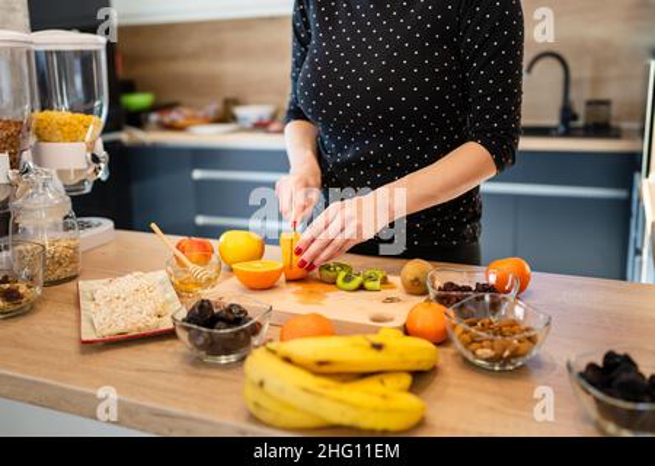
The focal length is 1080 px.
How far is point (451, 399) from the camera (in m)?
1.21
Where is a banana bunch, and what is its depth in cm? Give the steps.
Location: (339, 386)
Opposite edges: (245, 386), (433, 366)
Span in the image = sqrt((433 - 245)**2 + (386 - 366)**2) = 189 px
Physical span ~ 20.0 cm
Distance from the camera = focal length * physical span / span in the image = 1080 * 20.0 / 189 = 114.3 cm
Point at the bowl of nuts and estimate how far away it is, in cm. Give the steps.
Location: (497, 331)
Opposite edges: (447, 324), (545, 337)
Span in the image = sqrt((545 - 447)**2 + (337 - 324)**2) = 99 px
Physical span ~ 11.6 cm
Distance from the camera = focal length * physical span / span in the image = 1080 * 11.6 / 99 = 126.5 cm
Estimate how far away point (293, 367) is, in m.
1.17
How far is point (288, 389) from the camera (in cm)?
114.3
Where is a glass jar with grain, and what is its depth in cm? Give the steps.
Location: (47, 222)
Opposite edges: (26, 166), (67, 280)
Span in the image = sqrt((67 - 26)**2 + (280 - 166)**2) = 121 px
Physical span ~ 18.0 cm
Distance from the camera = focal length * physical span / span in the image = 1080 * 18.0 / 121 = 160.7 cm
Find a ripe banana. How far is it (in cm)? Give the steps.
Location: (332, 396)
Opposite edges: (245, 369), (418, 421)
Span in the image = sqrt((418 - 245)**2 + (421 - 369)**2) = 181 px
Physical span ~ 19.0 cm
Distance from the camera = focal length * physical span / span in the image = 1080 * 19.0 / 181 = 113.4 cm
